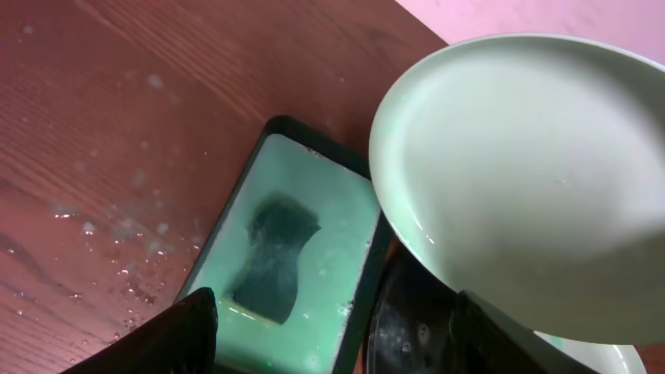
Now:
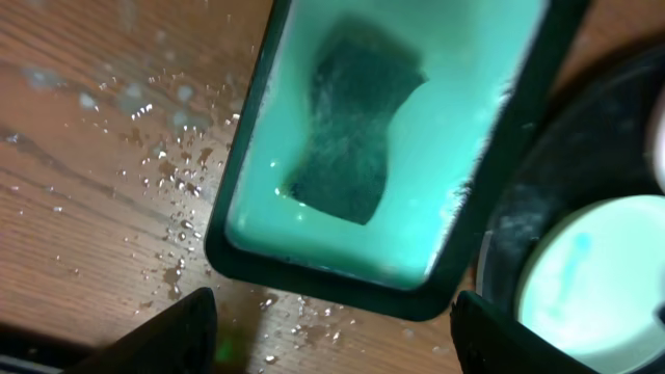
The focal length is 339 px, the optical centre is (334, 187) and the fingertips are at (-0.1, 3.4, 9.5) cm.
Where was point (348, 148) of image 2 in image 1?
[273, 265]
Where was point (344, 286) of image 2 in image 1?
out of view
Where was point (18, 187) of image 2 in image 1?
out of view
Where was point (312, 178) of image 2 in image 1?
[246, 286]
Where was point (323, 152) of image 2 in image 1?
[255, 269]
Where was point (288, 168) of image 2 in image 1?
[229, 281]
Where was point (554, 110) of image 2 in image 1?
[392, 262]
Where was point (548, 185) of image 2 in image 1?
[405, 306]
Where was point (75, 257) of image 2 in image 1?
[12, 361]
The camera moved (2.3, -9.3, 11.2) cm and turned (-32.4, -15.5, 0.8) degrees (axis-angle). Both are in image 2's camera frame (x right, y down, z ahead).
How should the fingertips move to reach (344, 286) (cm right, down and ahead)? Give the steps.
Same point in image 1: out of view, so can't triangulate
Estimated depth ≈ 27.2 cm
Right of the camera = (x - centre x) · depth / focal length = (344 - 334) · 27.2 / 339 = 0.8 cm
Down from the camera = (y - centre y) · depth / focal length = (286 - 187) · 27.2 / 339 = 7.9 cm
Offset = (right, down, depth) - fingertips = (0.8, 7.9, 27.2) - (-0.1, 3.4, 9.5) = (0.9, 4.5, 17.7) cm
If I closed now, would that point be between the fingertips? no
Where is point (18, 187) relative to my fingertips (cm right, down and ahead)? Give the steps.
Same point in image 1: out of view, so can't triangulate
Estimated depth ≈ 23.3 cm
Right of the camera ≈ -22.1 cm
Down from the camera ≈ 0.0 cm
Offset = (right, down, depth) - fingertips = (-22.1, 0.0, 23.3) - (-0.1, 3.4, 9.5) = (-22.0, -3.4, 13.8) cm
If I closed now, would that point be between the fingertips? no
